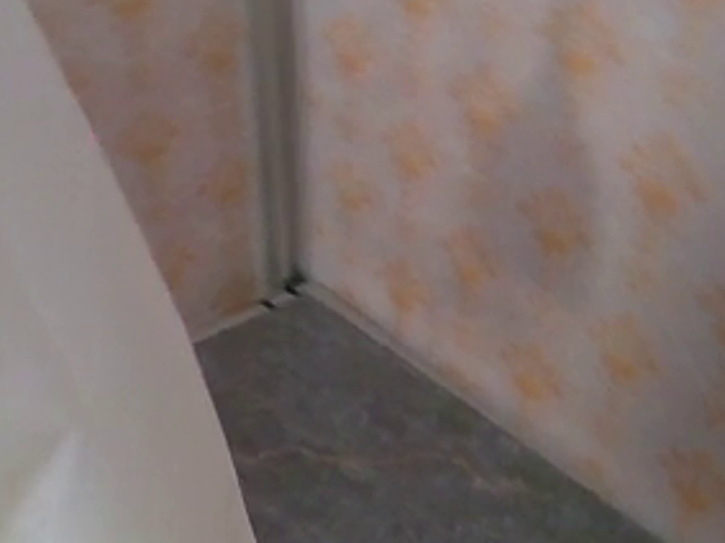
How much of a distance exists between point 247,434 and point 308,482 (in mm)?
69

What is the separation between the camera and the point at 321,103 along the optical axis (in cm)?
84.2

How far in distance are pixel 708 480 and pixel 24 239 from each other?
25.51 inches

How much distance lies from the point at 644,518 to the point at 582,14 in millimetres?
327

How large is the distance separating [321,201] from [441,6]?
9.68 inches

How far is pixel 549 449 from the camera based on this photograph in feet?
2.421

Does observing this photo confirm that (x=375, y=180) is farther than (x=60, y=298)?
Yes

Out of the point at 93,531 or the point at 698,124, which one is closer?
the point at 93,531

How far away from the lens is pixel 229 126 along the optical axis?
862 mm

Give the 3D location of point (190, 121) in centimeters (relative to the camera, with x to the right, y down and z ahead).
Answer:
(-14.4, -12.5, 83.4)

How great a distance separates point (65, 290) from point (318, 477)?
66.3cm

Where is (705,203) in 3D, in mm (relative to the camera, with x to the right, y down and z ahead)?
(187, -36, 587)

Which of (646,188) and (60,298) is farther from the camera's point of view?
(646,188)

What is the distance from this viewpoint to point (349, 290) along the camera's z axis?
905mm

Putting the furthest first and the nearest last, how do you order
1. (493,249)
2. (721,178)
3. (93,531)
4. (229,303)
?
(229,303), (493,249), (721,178), (93,531)

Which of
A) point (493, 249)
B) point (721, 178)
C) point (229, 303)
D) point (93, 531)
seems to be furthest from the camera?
point (229, 303)

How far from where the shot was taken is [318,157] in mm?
873

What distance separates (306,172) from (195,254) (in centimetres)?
12.3

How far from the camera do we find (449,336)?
814mm

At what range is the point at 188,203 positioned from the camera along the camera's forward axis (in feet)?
2.852

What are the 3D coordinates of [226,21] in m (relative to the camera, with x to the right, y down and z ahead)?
(-0.111, -0.201, 0.815)

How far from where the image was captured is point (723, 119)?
22.06 inches

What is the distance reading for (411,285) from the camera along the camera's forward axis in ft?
2.721
